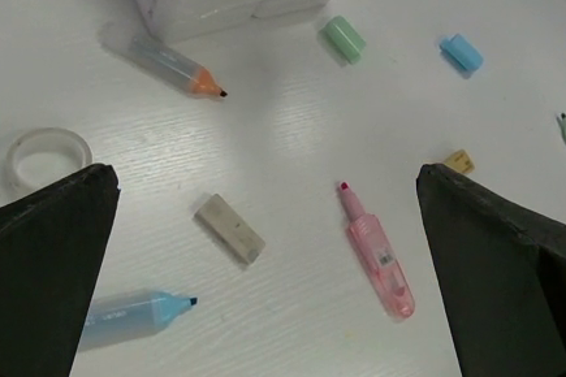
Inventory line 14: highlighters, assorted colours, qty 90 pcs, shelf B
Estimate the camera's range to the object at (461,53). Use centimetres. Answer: 52 cm
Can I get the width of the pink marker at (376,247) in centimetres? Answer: 3 cm
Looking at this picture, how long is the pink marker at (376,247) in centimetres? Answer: 12 cm
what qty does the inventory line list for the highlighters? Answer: It lists 90 pcs.
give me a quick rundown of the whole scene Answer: A white tabletop has several markers or highlighters scattered on it, along with loose caps, a greyish block, a small tan block and a pale ring that looks like a tape roll. Part of a pale box shows at the top edge. Two dark gripper fingers come in from the left and right.
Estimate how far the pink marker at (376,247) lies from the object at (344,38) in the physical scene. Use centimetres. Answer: 19 cm
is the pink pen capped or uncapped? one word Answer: Uncapped
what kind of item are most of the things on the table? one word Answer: Markers
